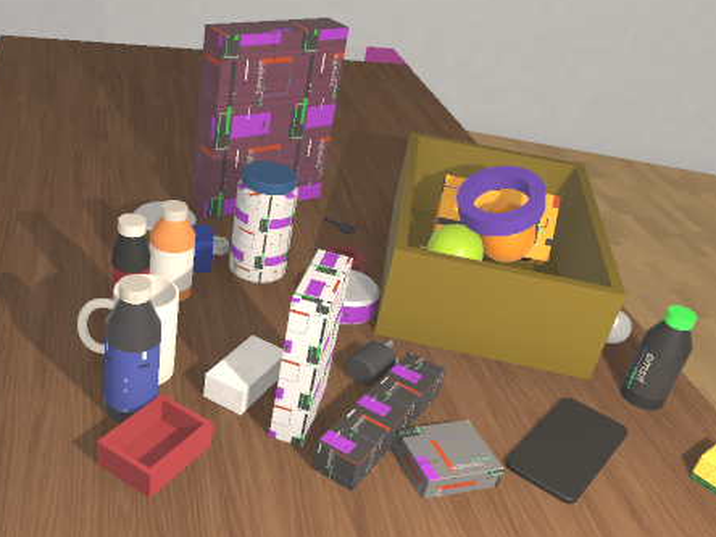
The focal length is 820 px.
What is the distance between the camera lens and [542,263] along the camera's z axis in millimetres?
1219

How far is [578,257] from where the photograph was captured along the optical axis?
1.14 metres

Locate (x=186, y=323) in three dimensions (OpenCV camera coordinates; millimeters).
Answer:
(-203, 65, 957)

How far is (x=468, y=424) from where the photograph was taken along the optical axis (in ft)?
2.81

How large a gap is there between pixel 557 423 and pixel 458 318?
16.3 cm

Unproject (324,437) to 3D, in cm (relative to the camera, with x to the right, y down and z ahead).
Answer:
(-3.2, 16.2, 77.9)

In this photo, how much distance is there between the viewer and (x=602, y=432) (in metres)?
0.92

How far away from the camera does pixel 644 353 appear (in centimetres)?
96.1

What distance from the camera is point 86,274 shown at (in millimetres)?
1005

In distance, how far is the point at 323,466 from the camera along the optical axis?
2.567 ft

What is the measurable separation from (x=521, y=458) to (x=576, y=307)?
20.3 cm

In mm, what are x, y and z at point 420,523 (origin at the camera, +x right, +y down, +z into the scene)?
(57, 236, 759)

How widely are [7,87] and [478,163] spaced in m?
0.87

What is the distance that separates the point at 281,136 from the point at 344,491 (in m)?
0.59

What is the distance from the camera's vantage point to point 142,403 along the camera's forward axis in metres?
0.79

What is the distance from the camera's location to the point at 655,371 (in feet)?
3.14
